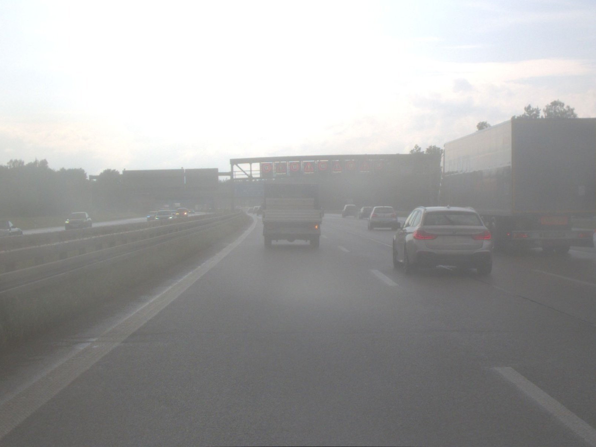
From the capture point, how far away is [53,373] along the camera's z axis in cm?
1076

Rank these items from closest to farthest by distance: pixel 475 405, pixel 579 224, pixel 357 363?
1. pixel 475 405
2. pixel 357 363
3. pixel 579 224

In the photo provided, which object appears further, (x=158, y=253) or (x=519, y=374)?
(x=158, y=253)

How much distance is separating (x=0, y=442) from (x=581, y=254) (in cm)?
2996

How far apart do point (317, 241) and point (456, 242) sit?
18.2m

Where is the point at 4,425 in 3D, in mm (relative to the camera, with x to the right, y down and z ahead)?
(-1920, 1310, 8356)

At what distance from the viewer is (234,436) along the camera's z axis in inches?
316

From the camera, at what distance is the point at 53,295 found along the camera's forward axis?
16.7 m

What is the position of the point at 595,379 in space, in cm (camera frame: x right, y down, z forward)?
(245, 128, 1048)

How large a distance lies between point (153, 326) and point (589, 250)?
23295 millimetres

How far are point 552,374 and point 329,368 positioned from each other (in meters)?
1.92

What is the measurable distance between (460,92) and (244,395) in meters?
27.4

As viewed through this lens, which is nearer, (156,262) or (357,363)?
(357,363)

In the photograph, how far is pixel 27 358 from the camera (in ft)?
39.3

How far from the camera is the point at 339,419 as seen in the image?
8.49 meters

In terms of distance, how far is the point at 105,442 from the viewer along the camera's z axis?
786cm

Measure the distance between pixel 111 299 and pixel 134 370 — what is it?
7457 mm

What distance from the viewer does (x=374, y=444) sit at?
7644 millimetres

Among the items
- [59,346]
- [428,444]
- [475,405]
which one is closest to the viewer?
[428,444]

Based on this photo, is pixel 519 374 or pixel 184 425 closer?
pixel 184 425

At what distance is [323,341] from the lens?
13.6 m

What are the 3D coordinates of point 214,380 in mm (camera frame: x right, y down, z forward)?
(-690, 1286, 10508)

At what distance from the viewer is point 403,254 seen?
25369 mm
